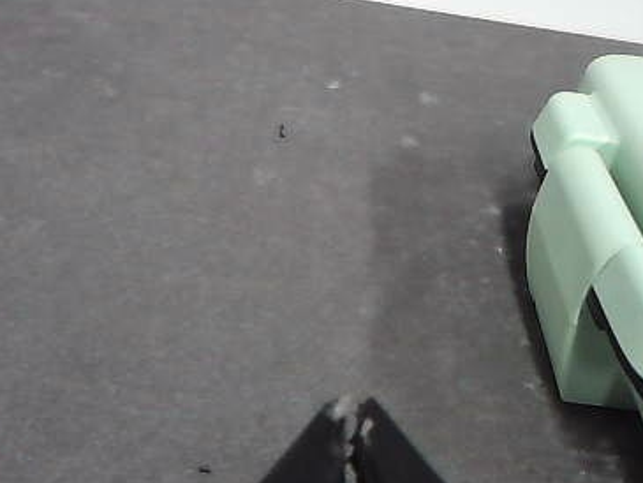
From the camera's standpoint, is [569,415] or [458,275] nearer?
[569,415]

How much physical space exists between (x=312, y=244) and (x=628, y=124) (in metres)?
0.145

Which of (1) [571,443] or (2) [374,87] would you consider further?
(2) [374,87]

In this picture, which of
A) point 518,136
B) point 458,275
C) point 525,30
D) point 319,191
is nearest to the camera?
point 458,275

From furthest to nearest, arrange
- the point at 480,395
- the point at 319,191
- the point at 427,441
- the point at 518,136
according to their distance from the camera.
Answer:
the point at 518,136
the point at 319,191
the point at 480,395
the point at 427,441

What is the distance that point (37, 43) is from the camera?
508 mm

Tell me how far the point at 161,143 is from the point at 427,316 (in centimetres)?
17.8

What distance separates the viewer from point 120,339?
30.0 centimetres

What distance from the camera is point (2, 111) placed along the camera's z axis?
42.7 cm

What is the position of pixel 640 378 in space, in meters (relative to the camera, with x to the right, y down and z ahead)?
(0.092, 0.039, 0.228)

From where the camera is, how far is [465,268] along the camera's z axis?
369 millimetres

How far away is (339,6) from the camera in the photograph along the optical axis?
2.165 feet

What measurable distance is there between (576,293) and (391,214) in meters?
0.139

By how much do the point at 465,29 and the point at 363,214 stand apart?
326 millimetres

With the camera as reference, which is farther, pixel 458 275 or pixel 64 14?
pixel 64 14

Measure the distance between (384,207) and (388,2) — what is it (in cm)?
34.5

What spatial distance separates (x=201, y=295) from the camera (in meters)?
0.327

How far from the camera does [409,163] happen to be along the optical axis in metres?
0.449

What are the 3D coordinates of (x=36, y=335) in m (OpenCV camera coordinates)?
(-0.103, 0.034, 0.295)

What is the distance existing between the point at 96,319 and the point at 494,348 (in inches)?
6.18

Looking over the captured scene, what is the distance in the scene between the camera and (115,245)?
0.345 meters

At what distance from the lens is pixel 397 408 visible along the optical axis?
29.0cm

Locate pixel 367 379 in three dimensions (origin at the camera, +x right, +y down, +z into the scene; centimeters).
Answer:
(1.7, 5.2, 30.0)
